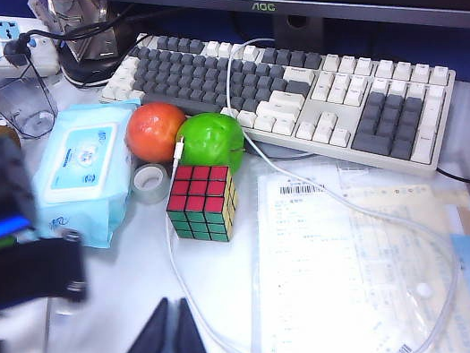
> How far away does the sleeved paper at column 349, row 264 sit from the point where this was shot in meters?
~0.382 metres
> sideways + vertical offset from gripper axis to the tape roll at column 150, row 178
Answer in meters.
0.072 metres left and 0.214 metres down
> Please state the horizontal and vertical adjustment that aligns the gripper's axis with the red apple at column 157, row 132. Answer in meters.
0.062 metres left and 0.153 metres down
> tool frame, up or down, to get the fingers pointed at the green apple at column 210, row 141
down
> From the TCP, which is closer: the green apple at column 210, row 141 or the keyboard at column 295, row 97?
the green apple
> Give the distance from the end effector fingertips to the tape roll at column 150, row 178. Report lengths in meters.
~0.408 metres
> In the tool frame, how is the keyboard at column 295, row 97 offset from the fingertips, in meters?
0.104 metres right, 0.128 metres down and 0.395 metres forward
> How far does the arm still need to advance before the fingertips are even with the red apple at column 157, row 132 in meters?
~0.350 metres
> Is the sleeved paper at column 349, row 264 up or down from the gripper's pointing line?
down
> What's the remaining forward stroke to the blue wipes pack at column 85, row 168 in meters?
~0.334 metres
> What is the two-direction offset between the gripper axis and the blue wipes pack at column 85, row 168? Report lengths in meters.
0.148 metres left and 0.196 metres down
